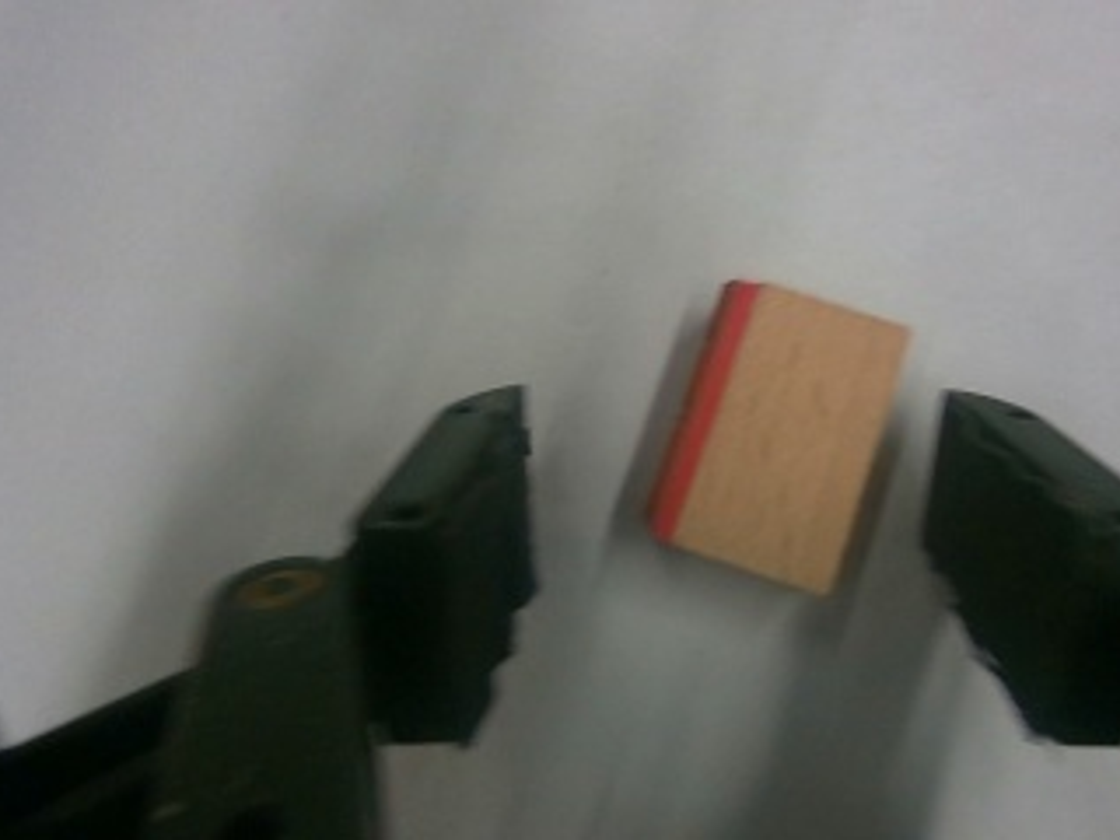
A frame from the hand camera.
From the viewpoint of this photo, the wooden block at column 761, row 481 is 9 centimeters away.
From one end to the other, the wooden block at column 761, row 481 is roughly 3 centimeters.
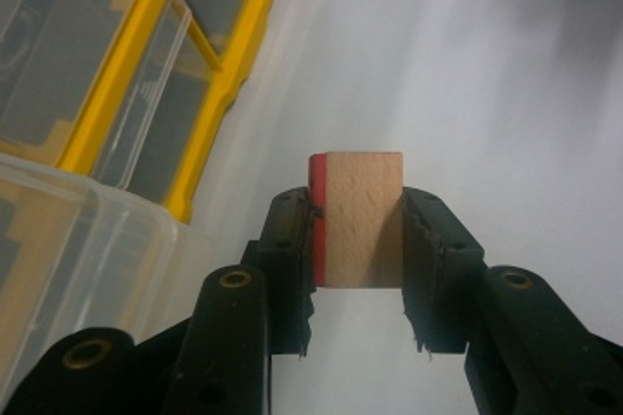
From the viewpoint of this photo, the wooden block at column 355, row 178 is 9 centimeters away.
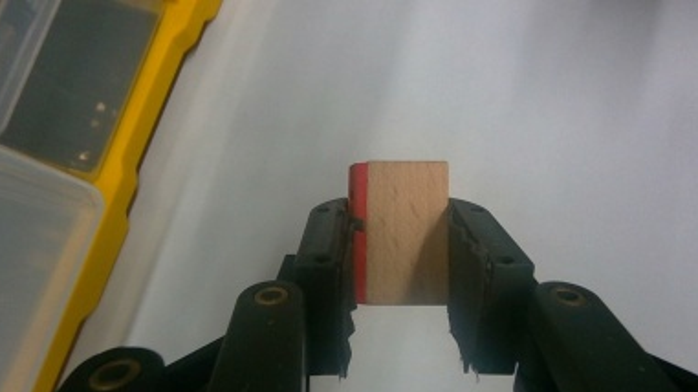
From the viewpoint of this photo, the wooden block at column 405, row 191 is 9 centimeters away.
